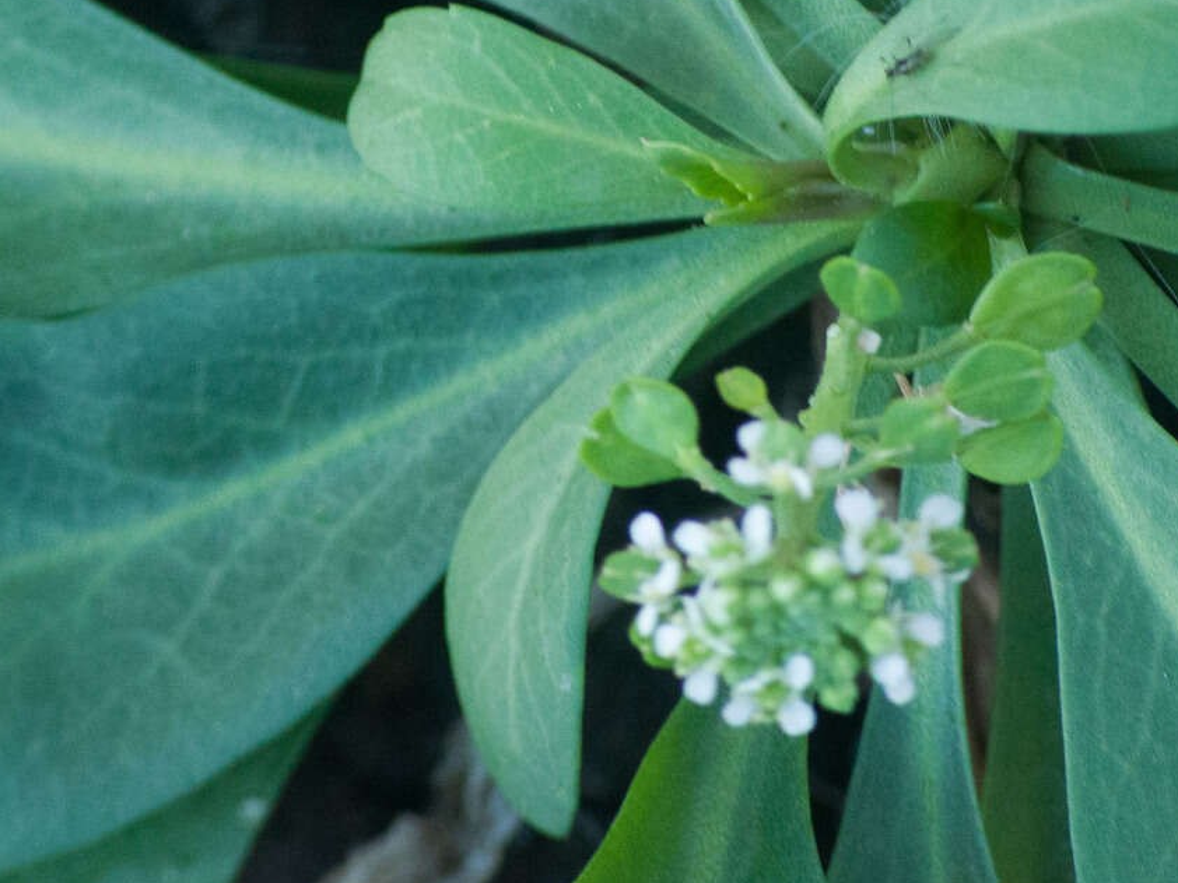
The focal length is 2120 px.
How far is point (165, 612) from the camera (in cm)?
9.5
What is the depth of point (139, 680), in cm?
9.4
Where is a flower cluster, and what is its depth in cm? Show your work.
Location: (791, 594)
Endpoints: (613, 594), (974, 568)
Size in pixels = √((974 - 613)² + (594 - 568)²) = 362 px
Actual size ≈ 1.3 cm
Depth = focal length × actual size / size in pixels = 2120 × 1.3 / 362 = 7.6 cm
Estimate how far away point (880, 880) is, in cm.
9.9
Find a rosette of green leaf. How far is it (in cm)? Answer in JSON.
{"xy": [94, 539], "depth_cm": 9.4}
